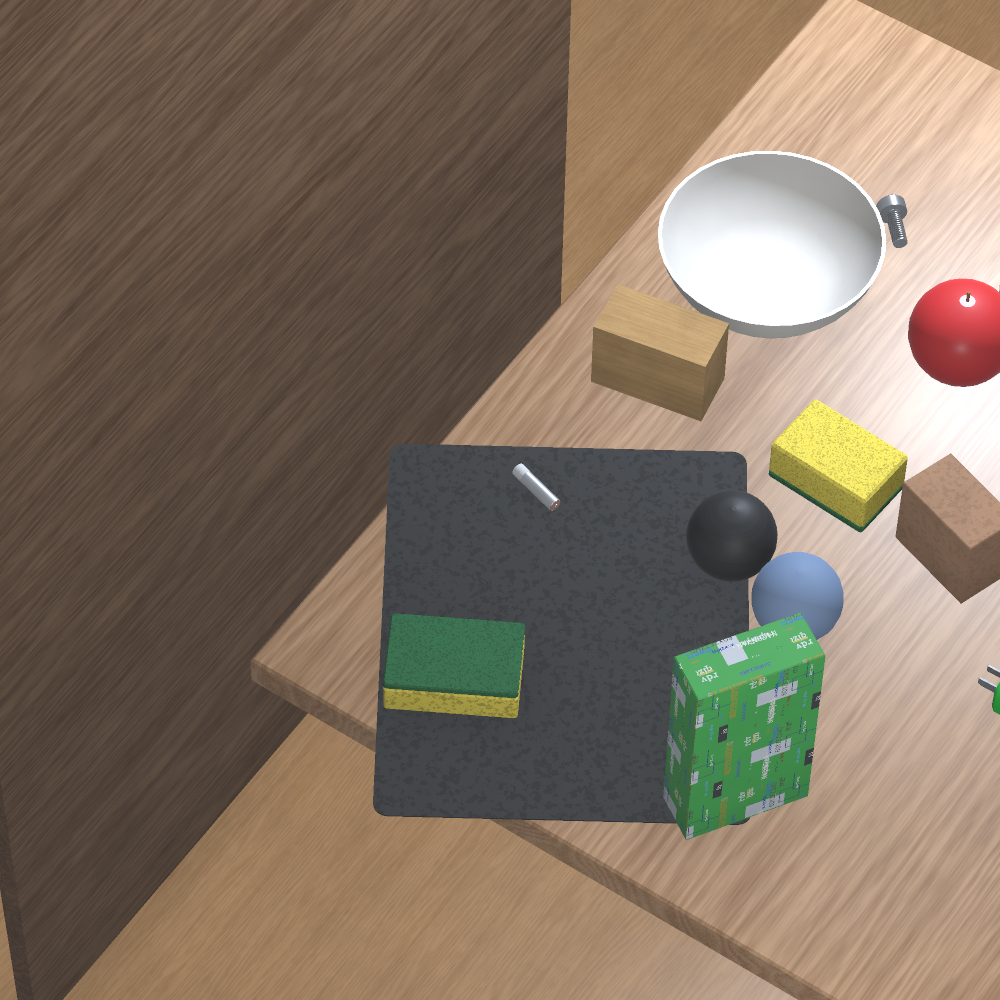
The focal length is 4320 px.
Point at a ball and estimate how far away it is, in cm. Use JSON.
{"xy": [731, 535], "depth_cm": 311.6}
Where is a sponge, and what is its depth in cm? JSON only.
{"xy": [454, 665], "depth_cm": 307.9}
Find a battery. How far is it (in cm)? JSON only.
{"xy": [536, 487], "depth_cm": 320.2}
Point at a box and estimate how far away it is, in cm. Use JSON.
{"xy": [951, 527], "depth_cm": 311.3}
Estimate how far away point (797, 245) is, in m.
3.35
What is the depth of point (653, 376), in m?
3.24
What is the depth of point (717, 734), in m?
2.94
